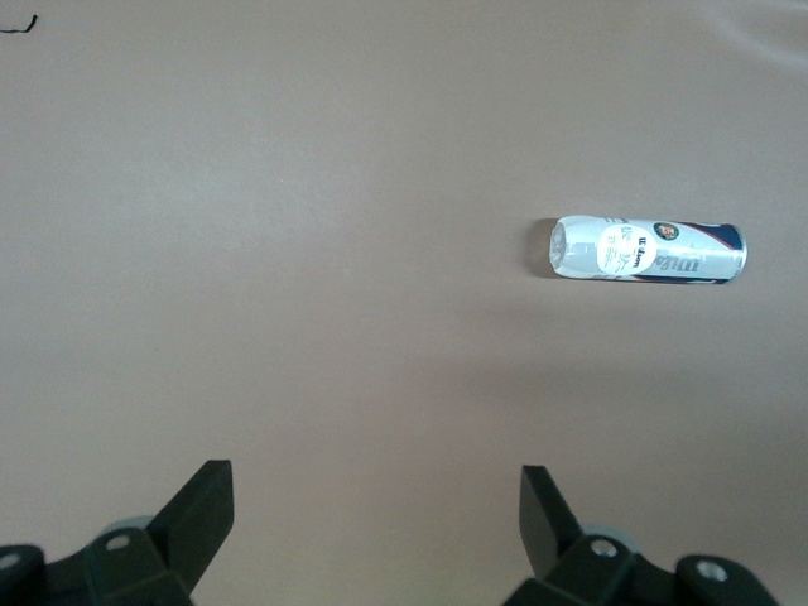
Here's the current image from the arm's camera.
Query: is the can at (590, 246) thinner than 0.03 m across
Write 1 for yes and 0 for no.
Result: 0
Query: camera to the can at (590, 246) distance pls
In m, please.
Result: 0.564
